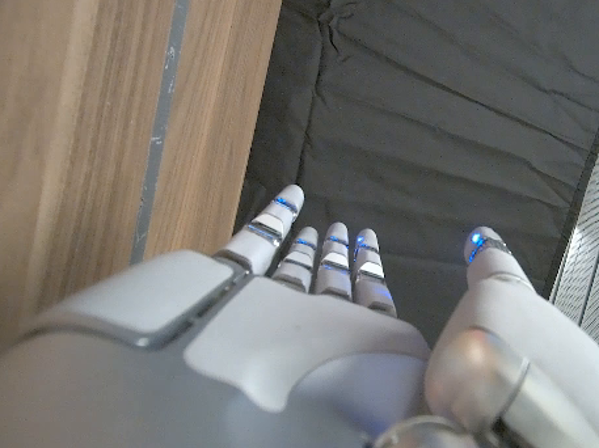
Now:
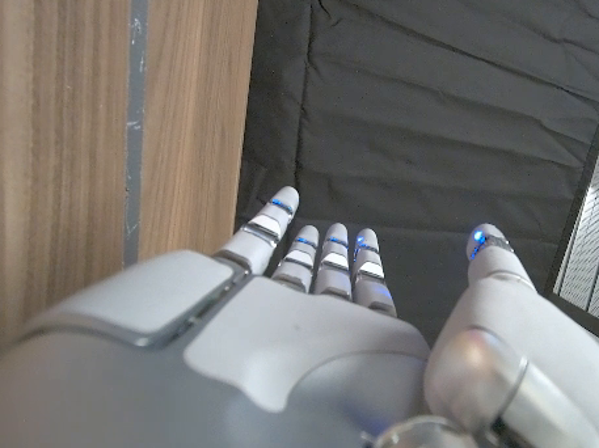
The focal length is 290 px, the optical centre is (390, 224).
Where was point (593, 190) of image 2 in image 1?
[578, 230]
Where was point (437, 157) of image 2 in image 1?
[431, 189]
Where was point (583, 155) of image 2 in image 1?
[569, 196]
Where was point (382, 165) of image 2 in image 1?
[378, 193]
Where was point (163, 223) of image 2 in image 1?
[168, 233]
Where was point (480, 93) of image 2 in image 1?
[474, 133]
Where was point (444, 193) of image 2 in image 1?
[437, 223]
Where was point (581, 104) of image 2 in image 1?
[567, 149]
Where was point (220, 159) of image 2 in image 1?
[226, 176]
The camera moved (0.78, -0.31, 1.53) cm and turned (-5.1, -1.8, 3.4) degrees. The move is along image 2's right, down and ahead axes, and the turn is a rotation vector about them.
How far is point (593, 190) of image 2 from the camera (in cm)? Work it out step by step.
Same point in image 1: (578, 230)
Lens distortion: small
Corrected for the turn = (578, 230) rotated by (5.1, 1.8, -3.4) degrees = (591, 192)
Parallax in x = 591 − 593 = -2 px, too small to triangulate
Depth by eye ≈ 159.6 cm
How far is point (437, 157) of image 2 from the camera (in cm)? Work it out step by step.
Same point in image 1: (431, 189)
Lens distortion: small
Corrected for the turn = (431, 189) rotated by (5.1, 1.8, -3.4) degrees = (438, 160)
Parallax in y = 160 − 157 = 3 px, too small to triangulate
Depth by eye ≈ 67.5 cm
